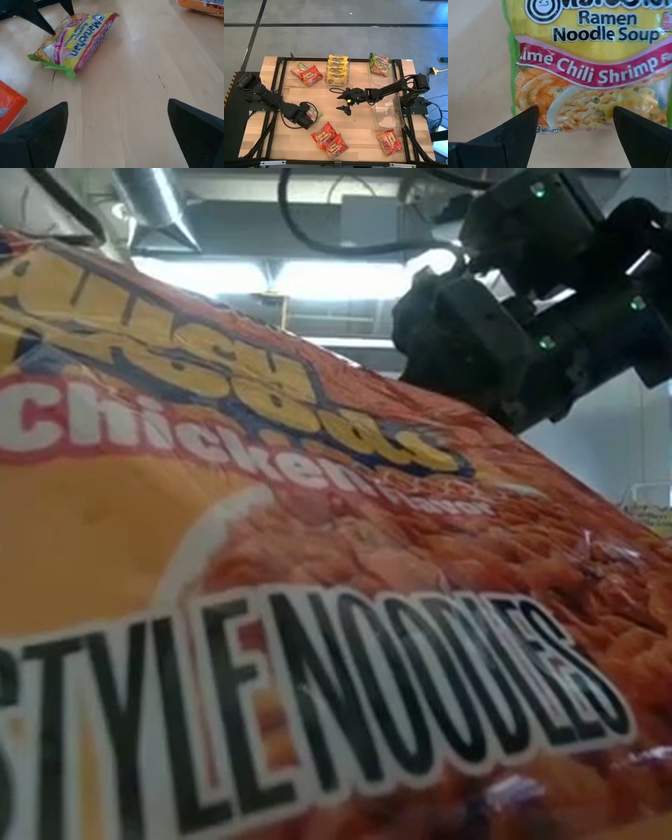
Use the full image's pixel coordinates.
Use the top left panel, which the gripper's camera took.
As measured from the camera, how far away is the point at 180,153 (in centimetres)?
14.9

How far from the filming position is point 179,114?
0.094 metres

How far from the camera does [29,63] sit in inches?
11.01

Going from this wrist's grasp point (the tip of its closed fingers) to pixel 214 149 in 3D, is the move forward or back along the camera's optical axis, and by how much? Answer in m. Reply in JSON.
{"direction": "back", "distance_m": 0.038}

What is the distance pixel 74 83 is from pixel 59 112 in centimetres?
14.6

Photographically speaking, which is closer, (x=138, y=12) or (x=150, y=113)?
(x=150, y=113)

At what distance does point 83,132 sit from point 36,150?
12.2 cm

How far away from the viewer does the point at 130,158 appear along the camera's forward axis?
154 millimetres

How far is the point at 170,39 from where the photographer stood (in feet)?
0.792

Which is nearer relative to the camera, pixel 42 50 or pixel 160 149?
pixel 160 149

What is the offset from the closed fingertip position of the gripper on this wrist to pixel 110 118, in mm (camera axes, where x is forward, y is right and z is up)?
(74, -5, -24)

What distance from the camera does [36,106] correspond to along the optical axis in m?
0.217

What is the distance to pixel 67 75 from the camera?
240 millimetres

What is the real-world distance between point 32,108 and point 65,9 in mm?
197

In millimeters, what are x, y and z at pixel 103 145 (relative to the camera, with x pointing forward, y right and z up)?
(166, -9, -68)

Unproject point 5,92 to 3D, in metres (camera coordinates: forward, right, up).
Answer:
(0.182, -0.136, -0.010)

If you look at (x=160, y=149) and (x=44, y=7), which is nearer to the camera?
(x=160, y=149)

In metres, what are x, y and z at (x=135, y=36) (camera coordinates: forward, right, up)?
(0.262, 0.039, 0.081)

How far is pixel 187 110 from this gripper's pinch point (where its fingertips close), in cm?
4.6

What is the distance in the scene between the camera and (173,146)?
15.3cm

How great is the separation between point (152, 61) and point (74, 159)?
16.4 centimetres

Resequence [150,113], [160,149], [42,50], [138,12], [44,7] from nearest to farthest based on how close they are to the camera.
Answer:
[160,149]
[150,113]
[42,50]
[138,12]
[44,7]

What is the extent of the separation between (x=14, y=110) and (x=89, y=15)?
0.635 feet

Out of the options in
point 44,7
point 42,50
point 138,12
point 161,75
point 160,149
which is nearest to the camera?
point 160,149

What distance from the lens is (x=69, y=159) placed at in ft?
0.537

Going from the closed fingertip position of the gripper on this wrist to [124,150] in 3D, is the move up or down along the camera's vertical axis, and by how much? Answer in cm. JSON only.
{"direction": "down", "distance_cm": 5.2}

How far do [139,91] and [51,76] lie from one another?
148mm
